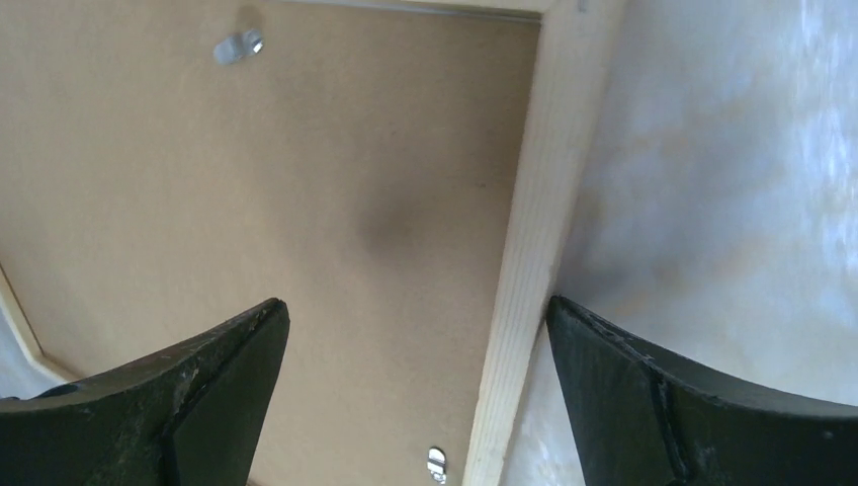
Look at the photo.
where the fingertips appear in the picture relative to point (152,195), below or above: below
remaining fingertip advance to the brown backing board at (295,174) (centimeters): 5.6
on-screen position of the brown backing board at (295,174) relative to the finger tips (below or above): above
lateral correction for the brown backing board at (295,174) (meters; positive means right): -0.050
